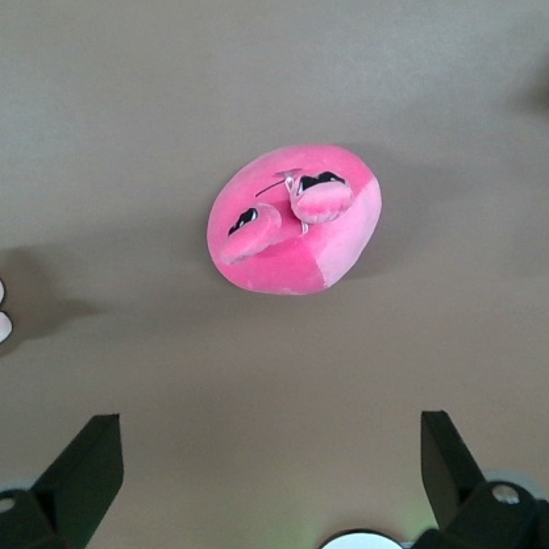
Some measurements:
> Tell me the distance between the camera and the pink toy seen at (292, 220).
17.8in.
> how much sideways and how much vertical for the gripper to target the pink toy seen at (292, 220)
0.1in right and 1.6in up.
